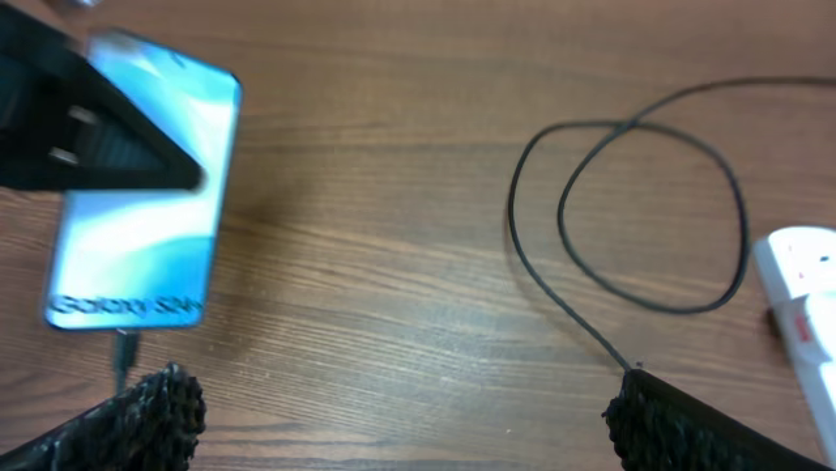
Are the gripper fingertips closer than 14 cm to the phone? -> No
